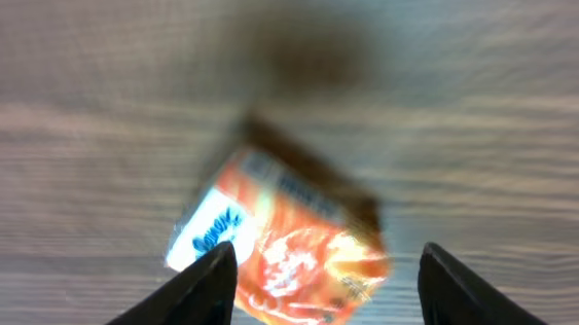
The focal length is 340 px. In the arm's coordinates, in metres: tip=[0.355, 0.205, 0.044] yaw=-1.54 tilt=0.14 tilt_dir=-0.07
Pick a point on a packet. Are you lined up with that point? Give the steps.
Packet: pixel (312, 258)
Where the gripper would land: (325, 208)
Gap right in the picture: about -0.005 m
Gap up in the picture: about -0.017 m
Picture right, in the arm's axes = (cos(yaw), sin(yaw)) = (cos(-1.54), sin(-1.54)) = (0.031, -1.000)
Picture up, in the arm's axes = (-sin(yaw), cos(yaw)) = (1.000, 0.031)
Move = gap right * picture right + gap up * picture up = -0.005 * (0.031, -1.000) + (-0.017) * (1.000, 0.031) = (-0.017, 0.004) m
Target = tip + move = (0.355, 0.205) + (-0.017, 0.004) = (0.338, 0.209) m
Length of the move = sqrt((-0.017)^2 + 0.004^2) = 0.017 m
Lined up (within 0.02 m)? 0.017 < 0.02, so yes
